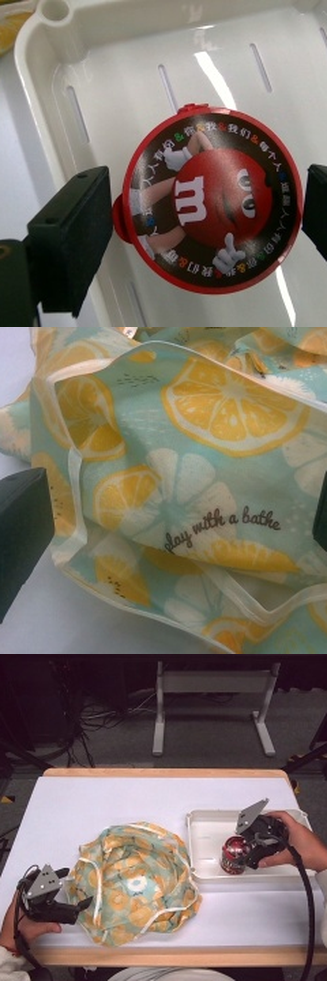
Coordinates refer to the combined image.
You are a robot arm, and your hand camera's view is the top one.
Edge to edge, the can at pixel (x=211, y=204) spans 55 mm.
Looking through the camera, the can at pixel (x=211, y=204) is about 92 mm away.
